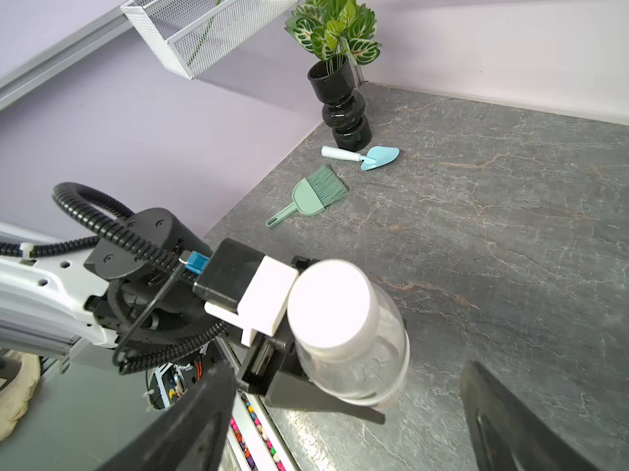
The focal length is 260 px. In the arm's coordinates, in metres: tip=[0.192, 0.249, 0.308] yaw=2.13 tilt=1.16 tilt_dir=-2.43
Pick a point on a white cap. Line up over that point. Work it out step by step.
White cap: pixel (332, 303)
Where the gripper would land: (429, 432)
Gap right in the picture ≈ -0.008 m
Gap up in the picture ≈ 0.030 m
Picture right, in the arm's axes = (cos(yaw), sin(yaw)) = (cos(2.13), sin(2.13)) = (-0.531, 0.848)
Picture up, in the arm's axes = (-sin(yaw), cos(yaw)) = (-0.848, -0.531)
Move = gap right × picture right + gap up × picture up = -0.008 × (-0.531, 0.848) + 0.030 × (-0.848, -0.531) = (-0.021, -0.023) m
Target = tip + move = (0.192, 0.249) + (-0.021, -0.023) = (0.171, 0.226) m
Length of the move = √((-0.021)² + (-0.023)²) = 0.031 m
Lined up before the move (within 0.02 m)? 0.031 ≥ 0.02, so no
